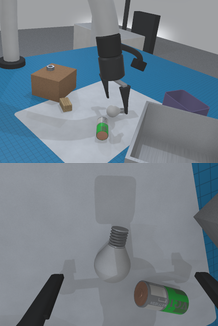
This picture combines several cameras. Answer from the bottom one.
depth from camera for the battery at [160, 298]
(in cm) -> 13.1
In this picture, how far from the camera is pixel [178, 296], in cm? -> 13.9
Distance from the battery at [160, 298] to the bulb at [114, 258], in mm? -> 67
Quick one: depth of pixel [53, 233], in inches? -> 4.5
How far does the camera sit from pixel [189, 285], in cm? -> 16.4
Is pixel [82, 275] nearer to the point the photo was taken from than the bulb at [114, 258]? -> No
